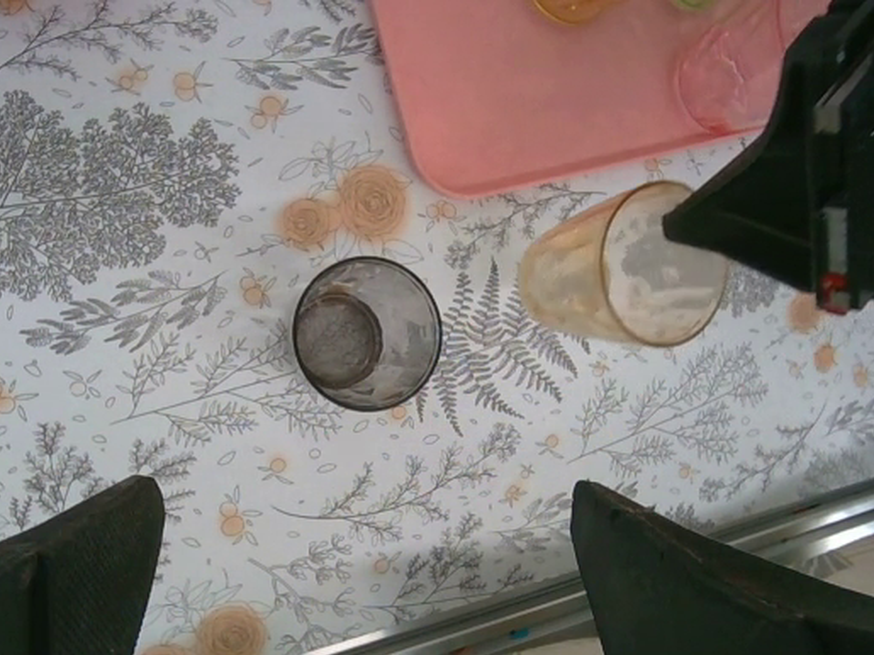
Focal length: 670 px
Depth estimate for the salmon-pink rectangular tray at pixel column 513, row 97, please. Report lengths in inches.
16.1
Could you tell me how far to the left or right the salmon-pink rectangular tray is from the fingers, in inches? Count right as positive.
+3.6
